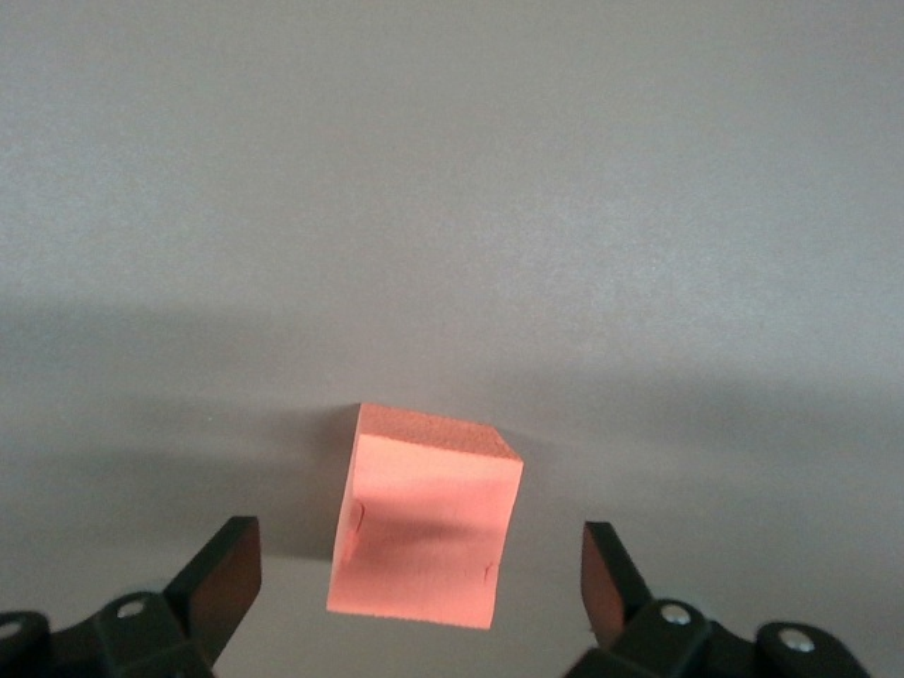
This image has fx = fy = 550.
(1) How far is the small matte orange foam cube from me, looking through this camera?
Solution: 0.183 metres
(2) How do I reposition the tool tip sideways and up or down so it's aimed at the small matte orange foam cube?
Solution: right 0.002 metres and up 0.013 metres
